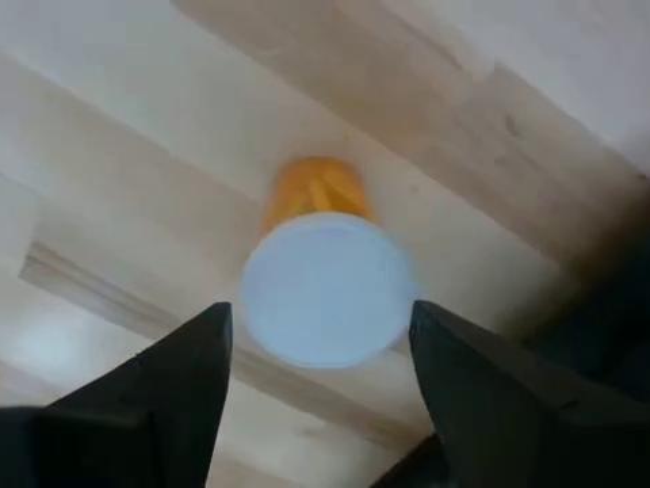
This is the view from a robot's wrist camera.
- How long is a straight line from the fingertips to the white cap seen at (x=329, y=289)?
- about 0.8 centimeters
